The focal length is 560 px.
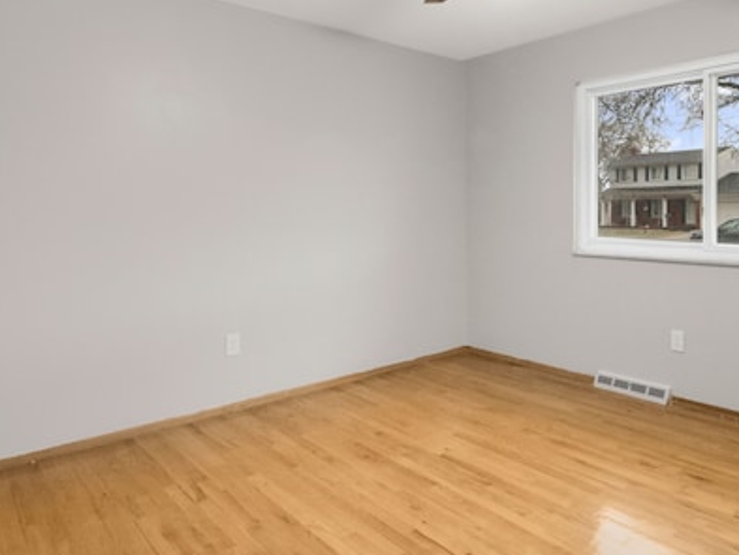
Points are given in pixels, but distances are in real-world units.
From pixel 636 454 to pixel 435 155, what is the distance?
8.75 feet

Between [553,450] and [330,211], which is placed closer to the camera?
[553,450]

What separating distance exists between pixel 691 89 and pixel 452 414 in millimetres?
2490

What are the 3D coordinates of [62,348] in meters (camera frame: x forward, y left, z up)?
(3.10, 1.47, -0.33)

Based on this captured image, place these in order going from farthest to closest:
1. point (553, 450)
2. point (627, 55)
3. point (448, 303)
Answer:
point (448, 303), point (627, 55), point (553, 450)

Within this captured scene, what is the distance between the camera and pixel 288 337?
12.5 ft

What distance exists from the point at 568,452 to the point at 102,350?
8.00ft

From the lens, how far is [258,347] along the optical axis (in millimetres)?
3699

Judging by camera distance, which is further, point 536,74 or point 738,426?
point 536,74

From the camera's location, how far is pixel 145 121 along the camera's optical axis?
3208 millimetres

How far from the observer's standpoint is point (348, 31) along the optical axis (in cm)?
383

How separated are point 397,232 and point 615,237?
1.60m

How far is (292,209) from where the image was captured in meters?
3.75

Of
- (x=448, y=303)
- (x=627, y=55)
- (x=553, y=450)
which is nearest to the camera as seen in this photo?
(x=553, y=450)

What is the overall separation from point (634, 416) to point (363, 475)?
63.3 inches

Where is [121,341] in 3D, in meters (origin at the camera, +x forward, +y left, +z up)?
(3.25, 1.27, -0.32)

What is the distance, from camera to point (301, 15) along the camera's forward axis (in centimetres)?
356

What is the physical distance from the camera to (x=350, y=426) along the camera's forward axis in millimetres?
3273

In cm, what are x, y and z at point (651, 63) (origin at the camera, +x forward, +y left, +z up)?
(320, -178, 135)

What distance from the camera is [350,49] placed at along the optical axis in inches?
153

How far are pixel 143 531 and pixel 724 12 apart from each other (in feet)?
12.4

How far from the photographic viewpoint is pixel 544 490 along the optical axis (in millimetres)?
2396

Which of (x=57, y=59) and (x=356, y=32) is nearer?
(x=57, y=59)
